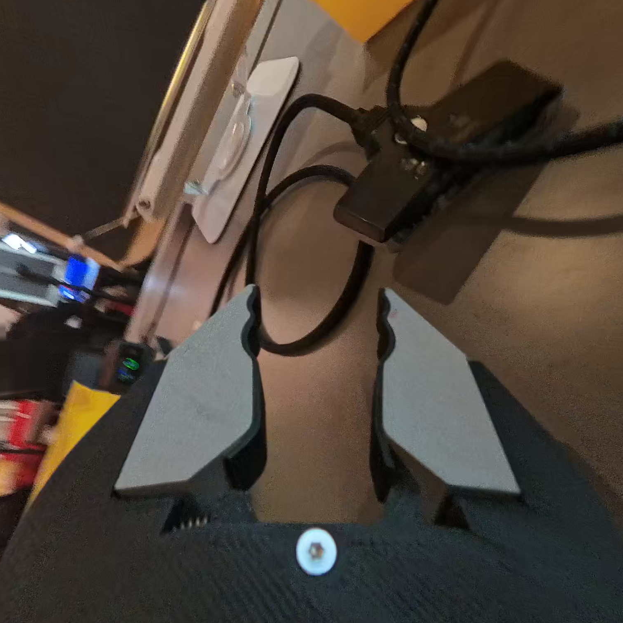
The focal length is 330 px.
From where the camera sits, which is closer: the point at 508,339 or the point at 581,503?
the point at 581,503

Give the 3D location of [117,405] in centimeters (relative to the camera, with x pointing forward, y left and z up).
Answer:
(7.9, 4.6, -2.2)

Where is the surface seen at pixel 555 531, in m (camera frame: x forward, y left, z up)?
(0.054, -0.041, -0.037)

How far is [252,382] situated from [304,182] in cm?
23.8

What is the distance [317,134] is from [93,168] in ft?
0.677

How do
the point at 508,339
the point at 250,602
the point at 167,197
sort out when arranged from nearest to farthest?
1. the point at 250,602
2. the point at 508,339
3. the point at 167,197

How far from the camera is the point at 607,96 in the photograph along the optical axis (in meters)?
0.125

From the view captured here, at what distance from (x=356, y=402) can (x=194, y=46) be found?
0.317 m

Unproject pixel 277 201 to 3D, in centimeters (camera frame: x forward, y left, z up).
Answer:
(31.6, 3.2, 10.3)

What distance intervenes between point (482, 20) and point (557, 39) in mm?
56

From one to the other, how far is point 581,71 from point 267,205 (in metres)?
0.238

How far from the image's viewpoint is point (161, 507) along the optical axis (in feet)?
0.193

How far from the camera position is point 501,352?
5.00 inches

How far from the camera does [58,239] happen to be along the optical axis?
1.082 ft

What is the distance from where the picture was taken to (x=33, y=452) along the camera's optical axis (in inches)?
75.08

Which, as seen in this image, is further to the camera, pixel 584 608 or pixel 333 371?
pixel 333 371

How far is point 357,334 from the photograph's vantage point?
0.189m

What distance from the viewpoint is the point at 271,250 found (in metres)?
0.298

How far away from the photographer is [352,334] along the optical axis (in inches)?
7.57

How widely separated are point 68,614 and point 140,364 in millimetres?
487

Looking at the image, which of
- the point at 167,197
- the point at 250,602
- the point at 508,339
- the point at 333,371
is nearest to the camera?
the point at 250,602

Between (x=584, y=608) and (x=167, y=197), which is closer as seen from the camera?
(x=584, y=608)

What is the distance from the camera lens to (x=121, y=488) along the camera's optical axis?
62 mm
